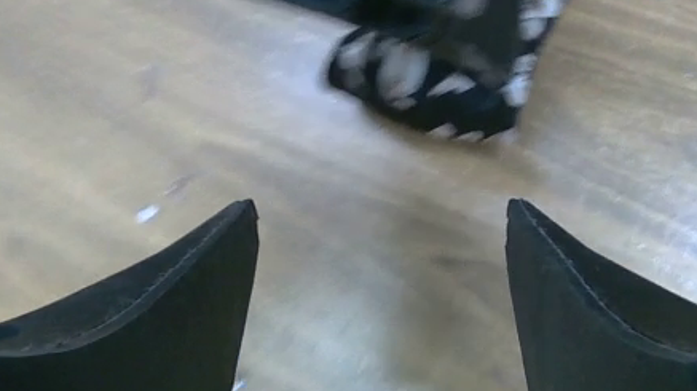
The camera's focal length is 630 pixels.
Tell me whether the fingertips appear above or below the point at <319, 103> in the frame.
below
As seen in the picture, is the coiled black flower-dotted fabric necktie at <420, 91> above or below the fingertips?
above
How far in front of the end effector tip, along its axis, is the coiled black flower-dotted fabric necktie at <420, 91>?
approx. 0.04 meters
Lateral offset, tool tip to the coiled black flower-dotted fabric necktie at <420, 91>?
right by 0.01 meters
